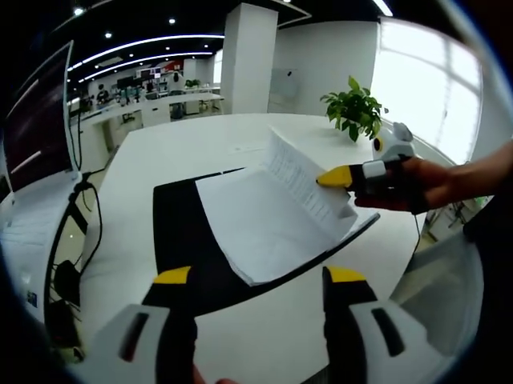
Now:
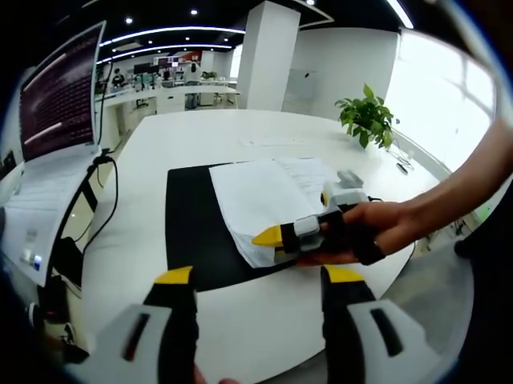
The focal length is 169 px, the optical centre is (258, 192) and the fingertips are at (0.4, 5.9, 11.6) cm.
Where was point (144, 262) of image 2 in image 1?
[138, 288]
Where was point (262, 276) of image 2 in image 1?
[261, 293]
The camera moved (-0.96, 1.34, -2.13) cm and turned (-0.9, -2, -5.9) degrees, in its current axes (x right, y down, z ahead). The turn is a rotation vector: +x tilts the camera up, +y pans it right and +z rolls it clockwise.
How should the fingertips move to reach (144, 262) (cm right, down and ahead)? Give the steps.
In image 1: (138, 288)
Lens distortion: too large to triangulate
Depth ~ 20.7 cm
Right of the camera ~ -18.2 cm
Down from the camera ~ 11.3 cm
Offset = (right, down, depth) - fingertips = (-18.2, 11.3, 20.7) - (0.4, 5.9, 11.6) = (-18.6, 5.4, 9.1) cm
Between the fingers? no
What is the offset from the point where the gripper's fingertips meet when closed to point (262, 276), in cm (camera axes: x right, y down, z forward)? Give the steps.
In image 1: (261, 293)
Lens distortion: too large to triangulate
Depth ~ 23.3 cm
Right of the camera ~ 0.6 cm
Down from the camera ~ 12.7 cm
Offset = (right, down, depth) - fingertips = (0.6, 12.7, 23.3) - (0.4, 5.9, 11.6) = (0.2, 6.8, 11.7) cm
Between the fingers? no
